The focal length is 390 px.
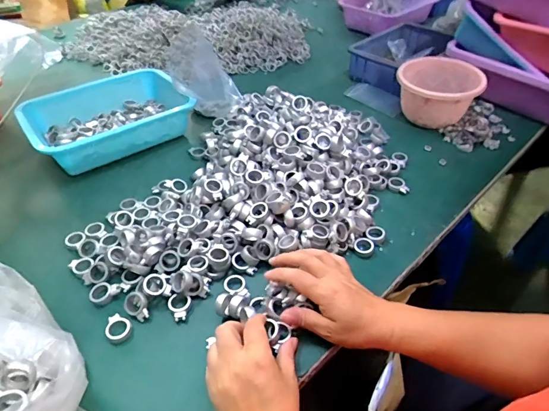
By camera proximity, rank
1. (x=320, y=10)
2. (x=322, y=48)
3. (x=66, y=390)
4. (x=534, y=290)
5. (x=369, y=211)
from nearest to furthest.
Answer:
(x=66, y=390) → (x=369, y=211) → (x=322, y=48) → (x=320, y=10) → (x=534, y=290)

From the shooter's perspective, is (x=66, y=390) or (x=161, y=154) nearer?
(x=66, y=390)

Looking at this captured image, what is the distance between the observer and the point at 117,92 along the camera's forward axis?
738mm

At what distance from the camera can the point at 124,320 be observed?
0.429 metres

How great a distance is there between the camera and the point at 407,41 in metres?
0.834

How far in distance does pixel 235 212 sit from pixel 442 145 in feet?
1.250

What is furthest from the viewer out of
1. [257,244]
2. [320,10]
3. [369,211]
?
[320,10]

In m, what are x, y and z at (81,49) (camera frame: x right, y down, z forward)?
(-0.476, -0.385, 0.956)

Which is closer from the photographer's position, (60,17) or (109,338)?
(109,338)

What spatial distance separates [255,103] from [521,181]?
1.125m

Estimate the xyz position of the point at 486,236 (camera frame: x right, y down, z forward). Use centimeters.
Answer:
(74.5, 10.7, 135.6)

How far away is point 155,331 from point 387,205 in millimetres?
350

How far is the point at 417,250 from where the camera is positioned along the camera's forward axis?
50.4 centimetres

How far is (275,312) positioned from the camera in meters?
0.430

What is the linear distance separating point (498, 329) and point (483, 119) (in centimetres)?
43.1

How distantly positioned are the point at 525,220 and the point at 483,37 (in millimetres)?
983

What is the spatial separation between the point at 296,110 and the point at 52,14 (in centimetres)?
221.0

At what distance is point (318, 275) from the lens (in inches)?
16.38

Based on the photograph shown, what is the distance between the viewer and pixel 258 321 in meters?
0.384

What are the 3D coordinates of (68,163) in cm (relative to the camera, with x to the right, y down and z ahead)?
(-31.7, -6.4, 59.5)

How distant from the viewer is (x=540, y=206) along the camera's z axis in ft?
4.526

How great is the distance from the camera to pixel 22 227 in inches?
22.28

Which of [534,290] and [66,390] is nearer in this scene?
[66,390]
